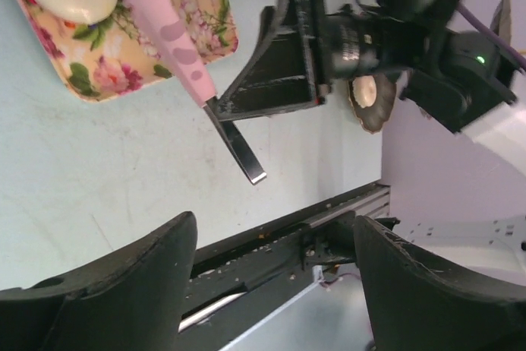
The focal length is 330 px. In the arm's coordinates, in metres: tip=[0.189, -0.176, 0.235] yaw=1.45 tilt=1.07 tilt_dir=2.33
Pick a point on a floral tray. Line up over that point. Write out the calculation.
Floral tray: pixel (104, 57)
Going straight down, the gripper lands at: (82, 180)
Gap right in the picture ≈ 0.025 m
Gap up in the picture ≈ 0.112 m
Picture right, in the arm's axes = (cos(yaw), sin(yaw)) = (cos(1.45), sin(1.45)) = (0.121, 0.993)
Picture up, in the arm's axes = (-sin(yaw), cos(yaw)) = (-0.993, 0.121)
Move = gap right × picture right + gap up × picture up = 0.025 × (0.121, 0.993) + 0.112 × (-0.993, 0.121) = (-0.108, 0.038) m
Goal = tip + move = (0.189, -0.176) + (-0.108, 0.038) = (0.081, -0.138) m
Distance to move = √((-0.108)² + 0.038²) = 0.114 m
Lined up before moving (within 0.02 m)? 0.114 ≥ 0.02, so no
